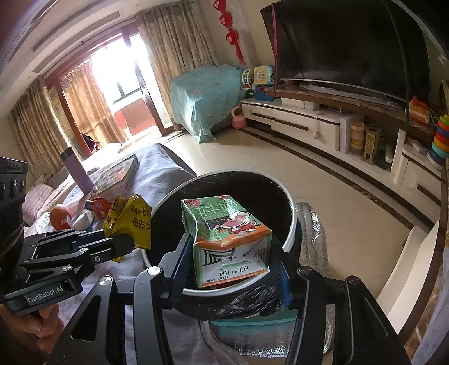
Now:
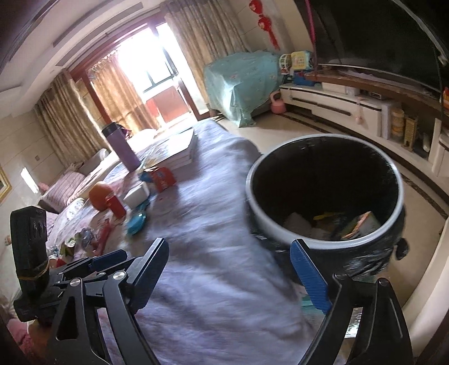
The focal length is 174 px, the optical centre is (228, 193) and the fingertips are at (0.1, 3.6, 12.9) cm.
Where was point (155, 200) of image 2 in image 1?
[95, 227]
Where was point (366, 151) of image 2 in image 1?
[272, 186]
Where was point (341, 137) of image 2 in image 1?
[251, 172]
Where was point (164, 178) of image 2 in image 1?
[102, 208]
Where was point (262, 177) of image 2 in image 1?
[167, 213]
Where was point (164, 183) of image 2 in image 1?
[102, 213]
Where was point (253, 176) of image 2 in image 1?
[154, 215]
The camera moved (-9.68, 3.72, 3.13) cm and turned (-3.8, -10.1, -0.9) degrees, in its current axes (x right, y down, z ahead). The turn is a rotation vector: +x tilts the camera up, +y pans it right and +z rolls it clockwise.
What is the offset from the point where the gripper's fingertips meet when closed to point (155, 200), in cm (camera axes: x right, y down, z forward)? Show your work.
Same point in image 1: (95, 227)
Lens distortion: too large to triangulate
Depth ≈ 32.7 cm
Right of the camera ≈ -14.8 cm
Down from the camera ≈ 1.3 cm
Offset = (right, down, depth) − fingertips = (-14.8, 1.3, 32.7) − (0.1, 3.6, 12.9) = (-14.9, -2.3, 19.8) cm
Between the fingers? no
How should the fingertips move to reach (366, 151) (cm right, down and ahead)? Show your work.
Same point in image 1: (272, 186)
Lens distortion: too large to triangulate
Depth ≈ 18.4 cm
Right of the camera ≈ 19.5 cm
Down from the camera ≈ -6.0 cm
Offset = (right, down, depth) − fingertips = (19.5, -6.0, 18.4) − (0.1, 3.6, 12.9) = (19.4, -9.6, 5.5) cm
Between the fingers? no
